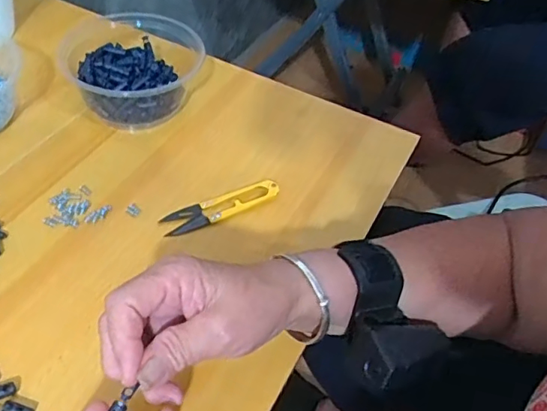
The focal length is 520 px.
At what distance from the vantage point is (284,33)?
1.269 m

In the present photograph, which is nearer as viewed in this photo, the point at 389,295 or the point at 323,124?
the point at 389,295

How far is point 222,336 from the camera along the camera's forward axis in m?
0.257

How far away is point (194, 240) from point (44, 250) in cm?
11.5

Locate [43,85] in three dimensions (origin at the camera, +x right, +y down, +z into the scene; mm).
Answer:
(-232, -122, 502)

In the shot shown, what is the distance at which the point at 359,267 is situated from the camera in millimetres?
321

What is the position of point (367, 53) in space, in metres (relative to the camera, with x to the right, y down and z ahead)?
(0.216, -0.356, 1.259)

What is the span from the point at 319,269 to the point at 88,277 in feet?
0.567

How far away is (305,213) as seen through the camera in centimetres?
43.5

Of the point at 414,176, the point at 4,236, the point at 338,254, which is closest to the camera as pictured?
the point at 338,254

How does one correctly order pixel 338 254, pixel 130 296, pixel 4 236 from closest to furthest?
pixel 130 296
pixel 338 254
pixel 4 236

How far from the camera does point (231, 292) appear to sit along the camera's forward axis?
26.7 centimetres

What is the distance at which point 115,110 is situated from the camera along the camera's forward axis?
45.3cm

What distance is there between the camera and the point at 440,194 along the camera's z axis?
1.086m

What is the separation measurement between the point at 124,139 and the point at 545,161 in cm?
98.3

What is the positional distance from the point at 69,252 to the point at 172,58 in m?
0.267

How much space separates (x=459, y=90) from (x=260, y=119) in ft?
1.126

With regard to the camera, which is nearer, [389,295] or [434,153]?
[389,295]

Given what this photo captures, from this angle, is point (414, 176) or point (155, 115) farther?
point (414, 176)

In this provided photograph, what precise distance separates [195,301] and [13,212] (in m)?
0.214

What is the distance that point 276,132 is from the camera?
19.97 inches

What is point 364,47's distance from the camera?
4.094ft

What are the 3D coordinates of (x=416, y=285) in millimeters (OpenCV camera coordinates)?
(88, 50, 338)
